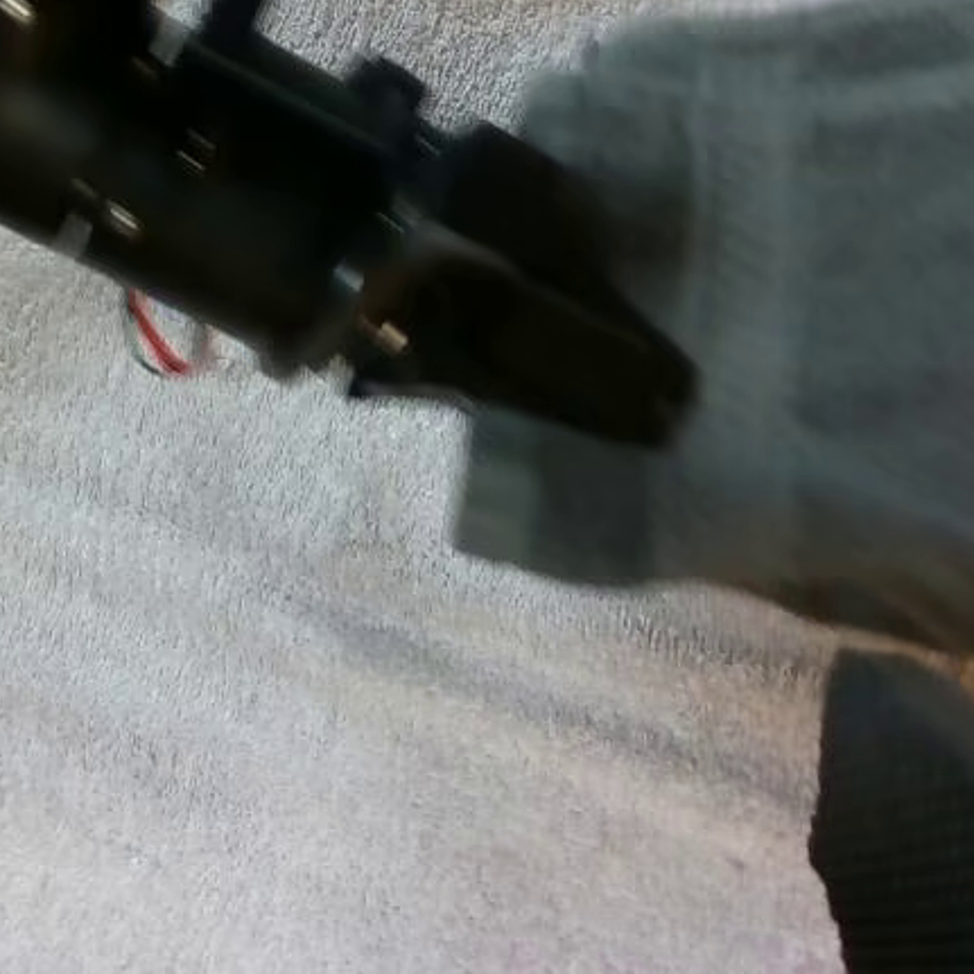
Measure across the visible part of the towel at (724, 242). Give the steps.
True span ~ 16.5 cm
Endpoints: (724, 16), (724, 584)
Span in the image = 584 - 16 = 568 px
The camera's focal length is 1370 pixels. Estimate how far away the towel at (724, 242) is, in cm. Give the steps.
Distance = focal length * true span / span in the image = 1370 * 16.5 / 568 = 39.8 cm
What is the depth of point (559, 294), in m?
0.288
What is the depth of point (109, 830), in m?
0.435
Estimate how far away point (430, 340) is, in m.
0.294
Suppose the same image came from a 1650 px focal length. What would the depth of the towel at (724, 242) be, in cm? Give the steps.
Distance = focal length * true span / span in the image = 1650 * 16.5 / 568 = 47.9 cm
